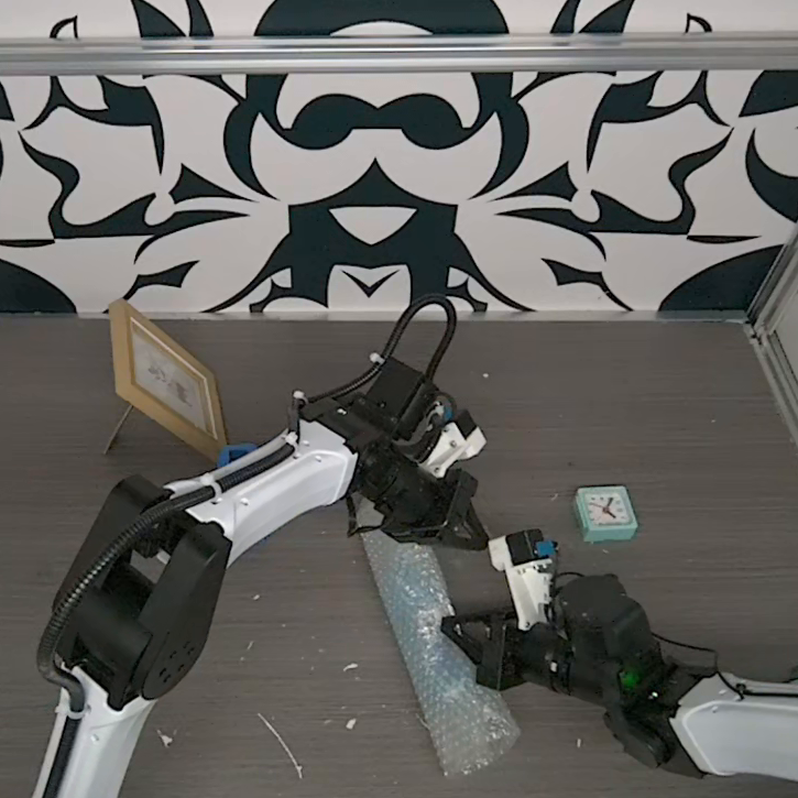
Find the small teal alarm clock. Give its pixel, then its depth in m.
(605, 513), 1.002 m
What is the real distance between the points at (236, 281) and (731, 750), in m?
0.85
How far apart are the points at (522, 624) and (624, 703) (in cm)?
11.6
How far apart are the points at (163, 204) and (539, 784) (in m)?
0.82
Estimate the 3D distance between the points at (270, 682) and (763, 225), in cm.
89.2
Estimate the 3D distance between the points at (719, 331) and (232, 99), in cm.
78.5
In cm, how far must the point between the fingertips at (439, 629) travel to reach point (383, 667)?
8.2
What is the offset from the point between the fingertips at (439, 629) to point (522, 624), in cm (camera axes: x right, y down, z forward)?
6.6, -2.7, -8.6
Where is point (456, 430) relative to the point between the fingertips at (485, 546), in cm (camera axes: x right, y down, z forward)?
-3.4, -12.3, -1.7
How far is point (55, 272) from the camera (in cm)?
120.2
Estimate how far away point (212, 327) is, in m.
1.26
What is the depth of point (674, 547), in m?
1.01
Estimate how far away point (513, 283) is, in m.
1.23
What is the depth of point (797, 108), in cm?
100.9
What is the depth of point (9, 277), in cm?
121.9
